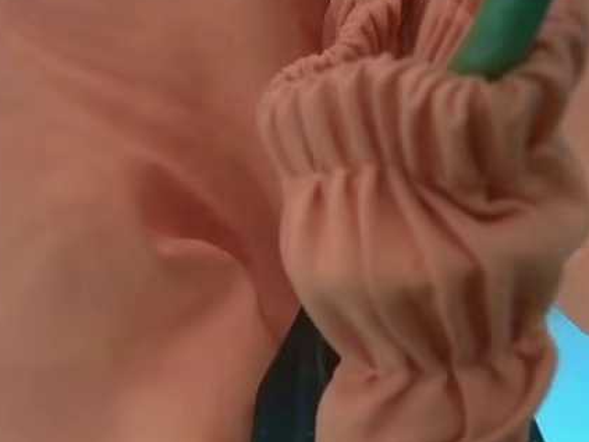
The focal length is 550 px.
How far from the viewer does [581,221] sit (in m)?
0.06

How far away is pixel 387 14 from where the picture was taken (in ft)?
0.25

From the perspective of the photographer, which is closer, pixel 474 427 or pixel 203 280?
pixel 474 427

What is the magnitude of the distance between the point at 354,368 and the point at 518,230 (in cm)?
2.5

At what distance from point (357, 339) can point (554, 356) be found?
2.5 centimetres

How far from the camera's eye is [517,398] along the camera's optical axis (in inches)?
2.42

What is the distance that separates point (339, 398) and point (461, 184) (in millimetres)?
28

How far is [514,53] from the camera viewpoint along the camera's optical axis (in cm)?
6.1

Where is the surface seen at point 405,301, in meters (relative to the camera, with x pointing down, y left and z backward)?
(0.009, -0.012, -0.060)

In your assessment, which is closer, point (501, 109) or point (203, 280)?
point (501, 109)

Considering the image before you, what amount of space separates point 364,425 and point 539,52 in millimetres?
46

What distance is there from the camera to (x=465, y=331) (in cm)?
6.1

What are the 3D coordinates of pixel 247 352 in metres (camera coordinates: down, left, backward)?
(0.019, 0.007, -0.080)

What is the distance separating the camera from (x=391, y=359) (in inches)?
2.40

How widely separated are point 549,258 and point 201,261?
4.9 centimetres

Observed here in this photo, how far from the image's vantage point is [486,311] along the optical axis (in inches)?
2.44

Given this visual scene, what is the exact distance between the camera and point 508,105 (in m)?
0.06

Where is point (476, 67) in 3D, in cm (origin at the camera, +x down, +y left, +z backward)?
(-1.7, -2.0, -6.2)

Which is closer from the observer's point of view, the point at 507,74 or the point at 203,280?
the point at 507,74

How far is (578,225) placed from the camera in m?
0.06
